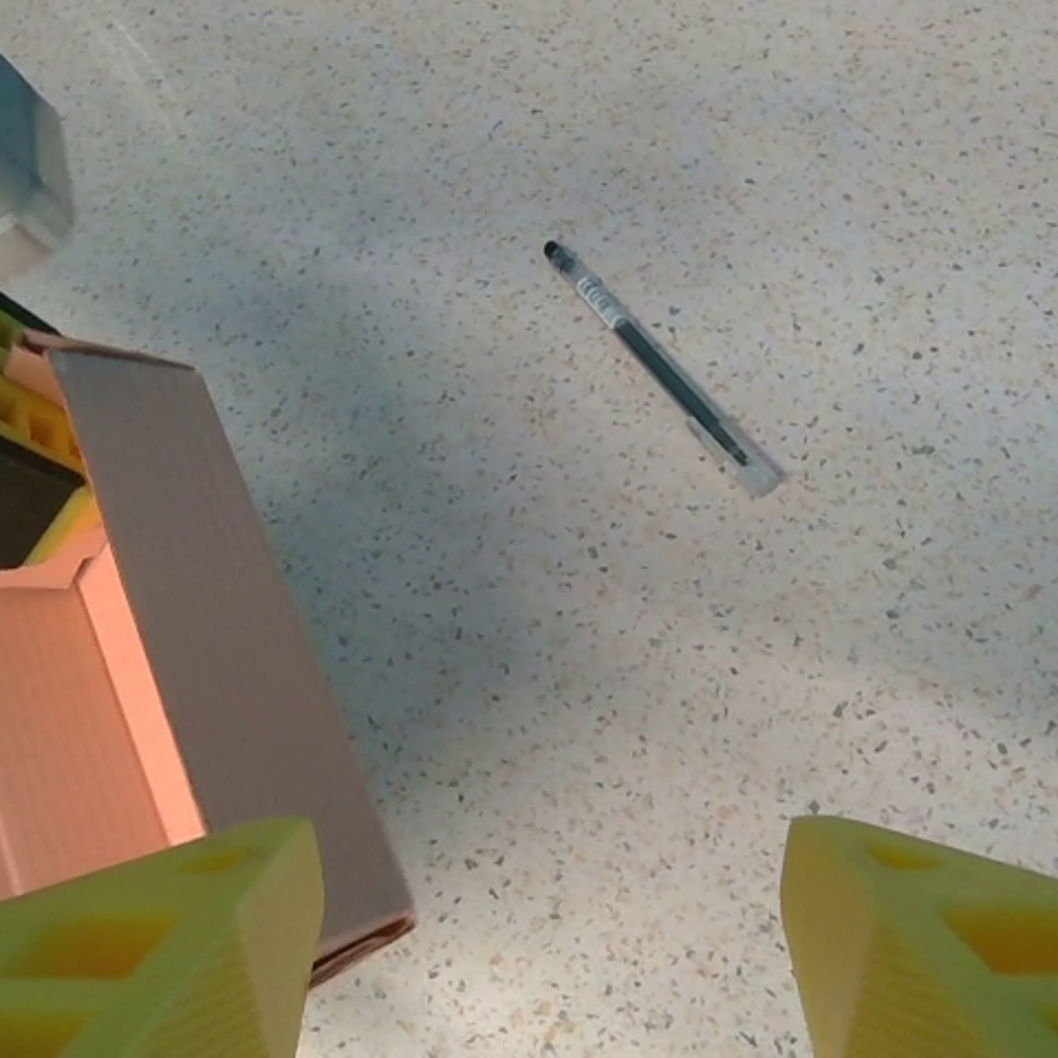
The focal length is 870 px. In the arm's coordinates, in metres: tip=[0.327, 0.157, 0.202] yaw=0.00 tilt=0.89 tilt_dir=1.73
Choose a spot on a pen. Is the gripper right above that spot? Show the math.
Pen: pixel (732, 446)
Going straight down, the gripper lands at: (672, 897)
Gap right in the picture ≈ 0.032 m
Gap up in the picture ≈ 0.149 m
Picture right, in the arm's axes = (cos(yaw), sin(yaw)) = (cos(0.00), sin(0.00)) = (1.000, 0.000)
Picture up, in the arm's axes = (-sin(yaw), cos(yaw)) = (0.000, 1.000)
Move = gap right × picture right + gap up × picture up = 0.032 × (1.000, 0.000) + 0.149 × (0.000, 1.000) = (0.032, 0.149) m
New position = tip + move = (0.327, 0.157) + (0.032, 0.149) = (0.359, 0.306) m
Length of the move = √(0.032² + 0.149²) = 0.152 m
Lined up (within 0.02 m)? 0.152 ≥ 0.02, so no
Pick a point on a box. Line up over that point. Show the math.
Box: pixel (51, 721)
Going straight down, the gripper lands at: (672, 897)
Gap right in the picture ≈ -0.164 m
Gap up in the picture ≈ 0.046 m
Picture right, in the arm's axes = (cos(yaw), sin(yaw)) = (cos(0.00), sin(0.00)) = (1.000, 0.000)
Picture up, in the arm's axes = (-sin(yaw), cos(yaw)) = (0.000, 1.000)
Move = gap right × picture right + gap up × picture up = -0.164 × (1.000, 0.000) + 0.046 × (0.000, 1.000) = (-0.164, 0.046) m
New position = tip + move = (0.327, 0.157) + (-0.164, 0.046) = (0.163, 0.203) m
Length of the move = √((-0.164)² + 0.046²) = 0.170 m
Lined up to begin with (within 0.02 m)? 0.170 ≥ 0.02, so no
